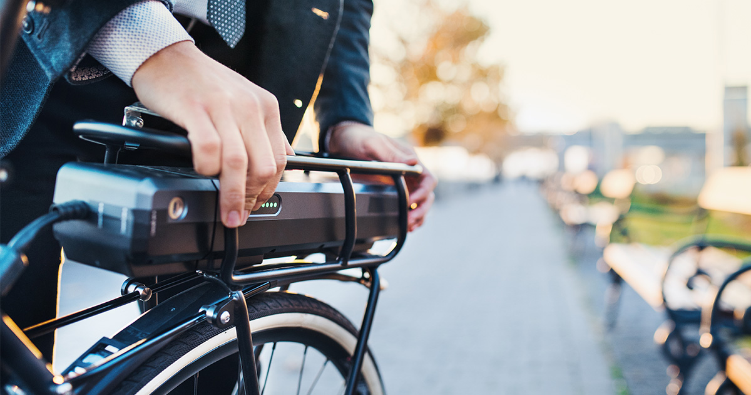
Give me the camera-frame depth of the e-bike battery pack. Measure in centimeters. 64.7 cm.
